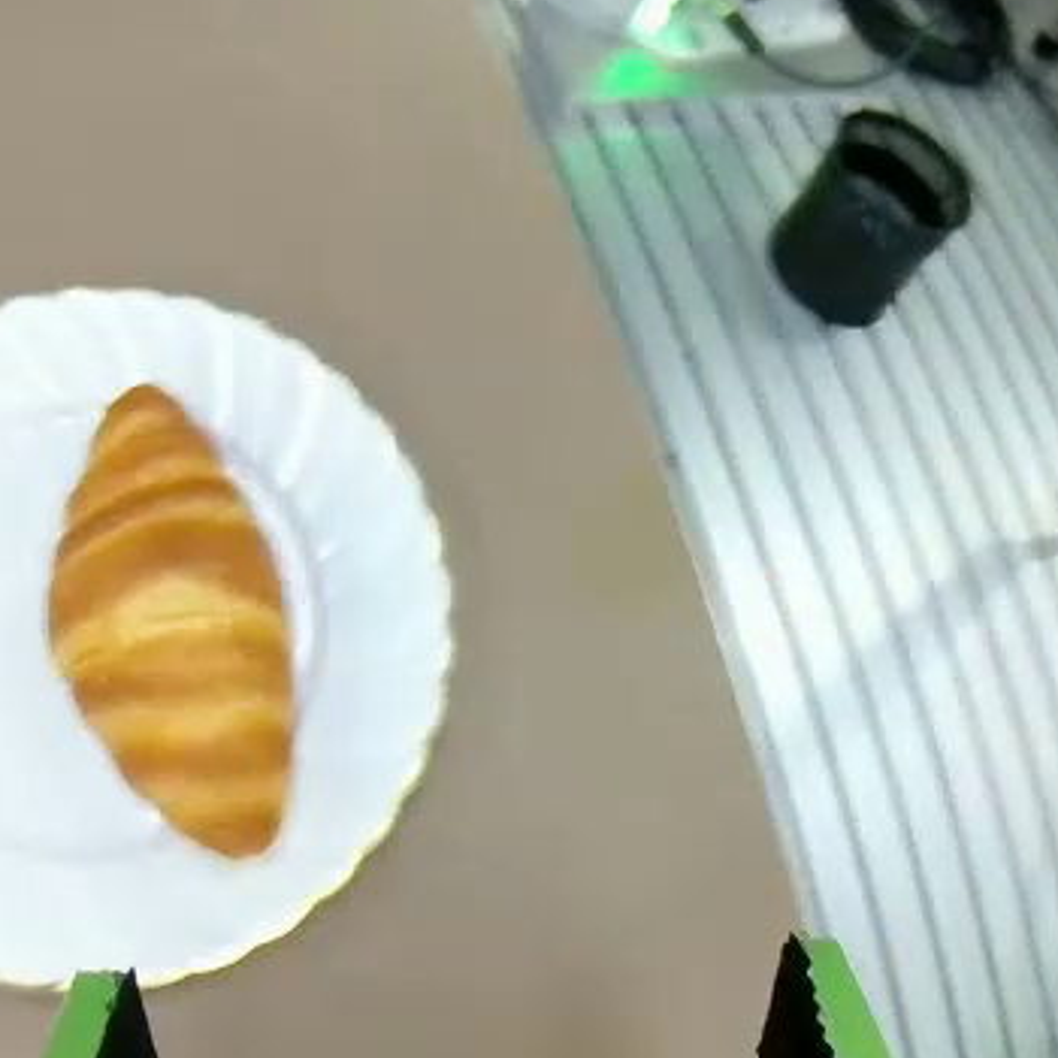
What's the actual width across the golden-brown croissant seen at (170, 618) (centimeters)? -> 6.7
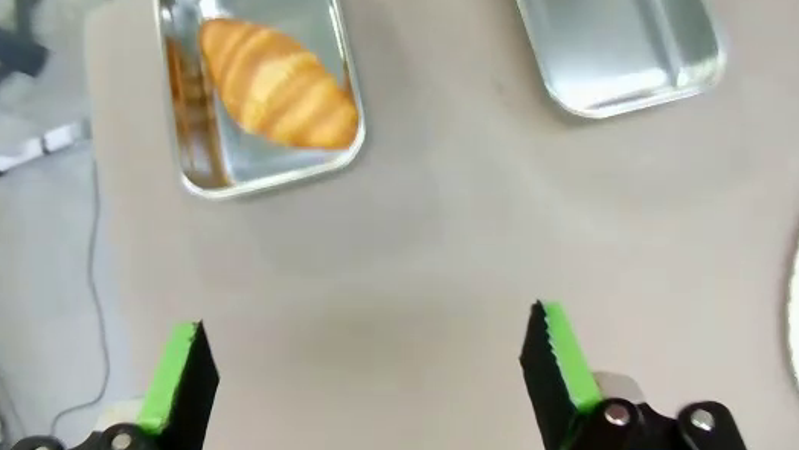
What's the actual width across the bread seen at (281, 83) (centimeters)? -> 6.7
